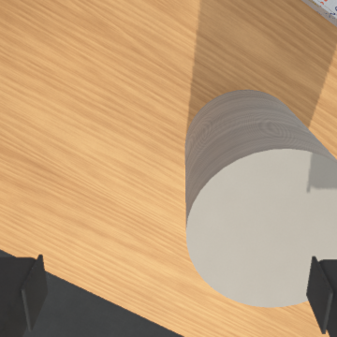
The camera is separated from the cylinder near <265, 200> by 0.135 m.
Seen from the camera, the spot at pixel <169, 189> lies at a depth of 0.232 m.
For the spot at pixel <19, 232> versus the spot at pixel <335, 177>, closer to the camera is the spot at pixel <335, 177>.
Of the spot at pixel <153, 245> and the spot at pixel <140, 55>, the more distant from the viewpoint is the spot at pixel <153, 245>.
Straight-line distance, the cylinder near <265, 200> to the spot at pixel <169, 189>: 0.101 m.
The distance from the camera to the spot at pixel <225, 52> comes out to 0.203 m.
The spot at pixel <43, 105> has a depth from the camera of 0.216 m.
